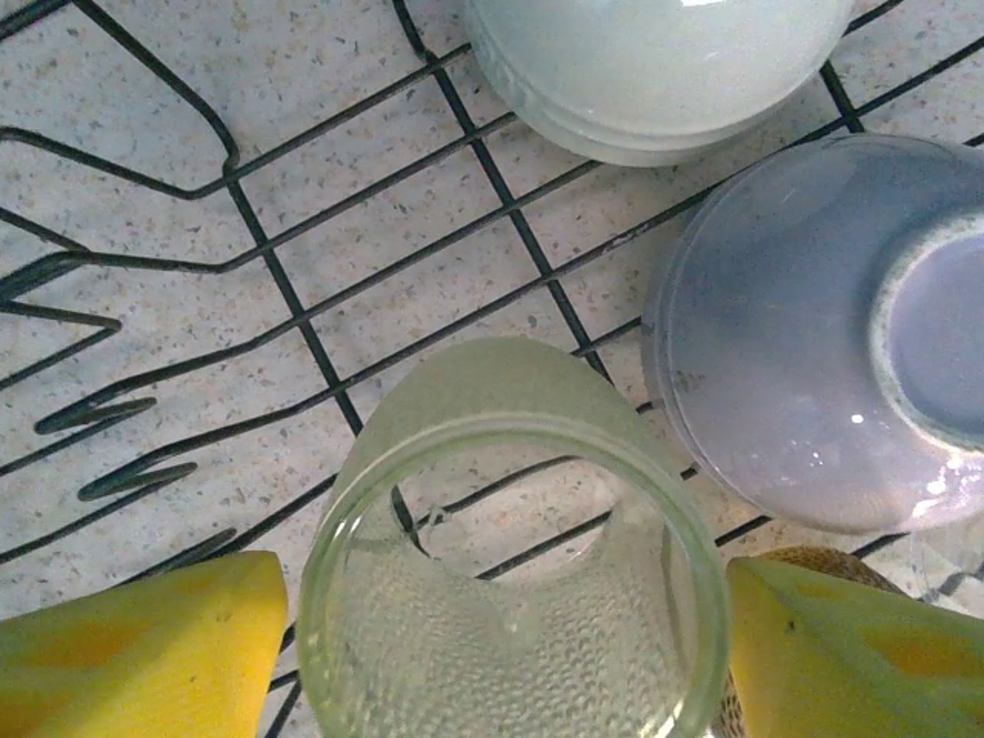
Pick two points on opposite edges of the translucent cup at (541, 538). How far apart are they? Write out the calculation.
Actual span ≈ 5.5 cm
Opposite edges: (317, 538), (709, 538)
Span in pixels = 709 − 317 = 392 px
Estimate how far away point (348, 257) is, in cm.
21.5
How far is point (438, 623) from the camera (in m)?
0.113
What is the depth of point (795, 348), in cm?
13.4
